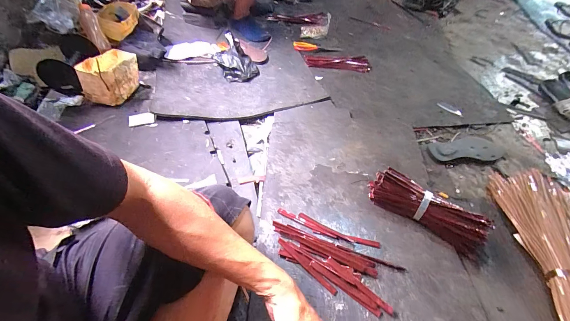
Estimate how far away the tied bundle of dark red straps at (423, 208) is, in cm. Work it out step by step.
Endpoints: (368, 182), (485, 242)
Real size: about 30.3 cm
Size in the image = sqrt((485 - 368)^2 + (242 - 182)^2) = 131 px
Focal length: about 270 px
Depth = focal length * real size / size in the image = 270 * 30.3 / 131 = 62.5 cm
